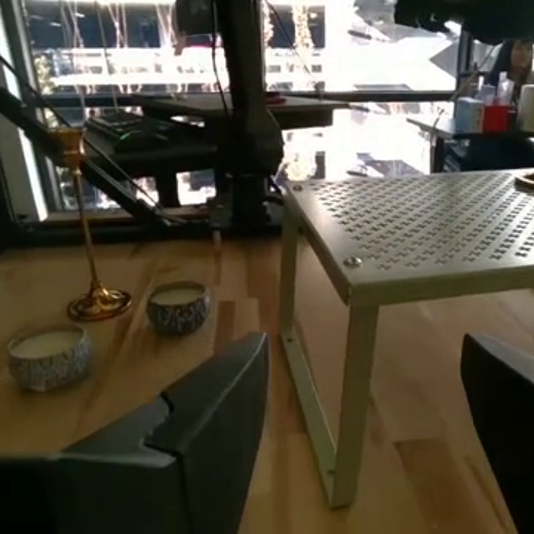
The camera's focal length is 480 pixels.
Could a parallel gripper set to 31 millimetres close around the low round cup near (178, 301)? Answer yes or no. no
